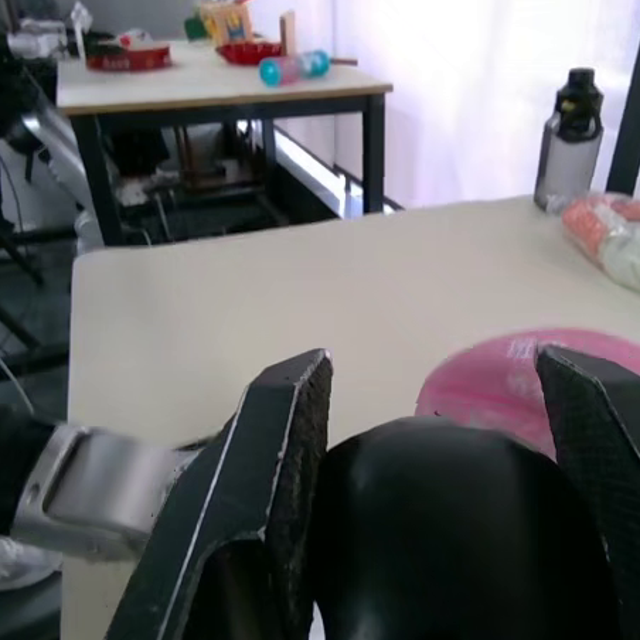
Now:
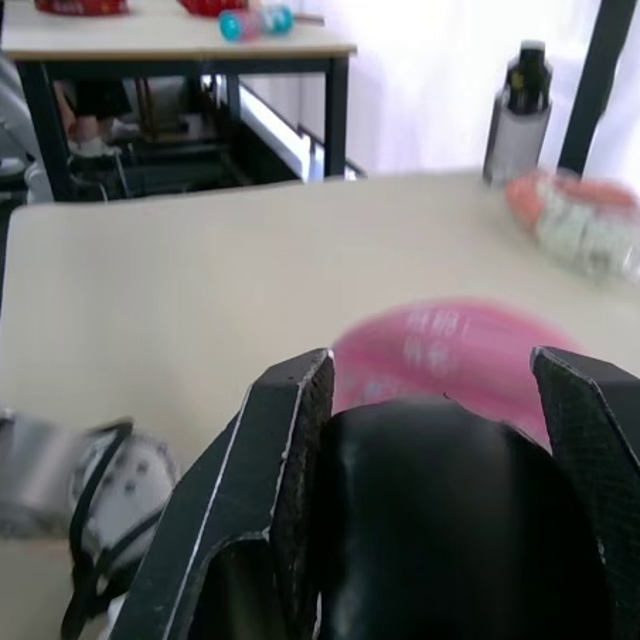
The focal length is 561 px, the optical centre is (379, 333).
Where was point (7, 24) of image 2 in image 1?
[62, 83]
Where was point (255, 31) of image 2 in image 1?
[294, 75]
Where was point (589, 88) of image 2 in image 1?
[638, 111]
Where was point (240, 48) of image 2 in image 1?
[279, 92]
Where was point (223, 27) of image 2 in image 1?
[262, 74]
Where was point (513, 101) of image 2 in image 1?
[563, 127]
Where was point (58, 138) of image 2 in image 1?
[110, 186]
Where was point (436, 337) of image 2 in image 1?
hidden
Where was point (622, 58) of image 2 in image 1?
out of view
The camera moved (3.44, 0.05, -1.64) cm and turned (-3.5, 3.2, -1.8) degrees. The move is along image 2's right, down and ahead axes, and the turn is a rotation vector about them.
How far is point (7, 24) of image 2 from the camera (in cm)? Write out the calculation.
Match in image 1: (62, 83)
Lens distortion: too large to triangulate
Depth by eye ≈ 124.6 cm
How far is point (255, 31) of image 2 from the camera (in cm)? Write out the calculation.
Match in image 1: (294, 75)
Lens distortion: small
With the camera's turn undone = (294, 75) rotated by (3.5, -3.2, 1.8) degrees = (268, 26)
Disparity in x = 268 - 255 = 13 px
Pixels from centre = 268 - 379 = -111 px
Depth = (focal length · move right - pixels from centre · move ahead) / disparity = (561 · 3.44 - (-111) · (-1.64)) / 13 = (1929.84 - 182.04) / 13 = 1747.8 / 13 = 134.4 cm
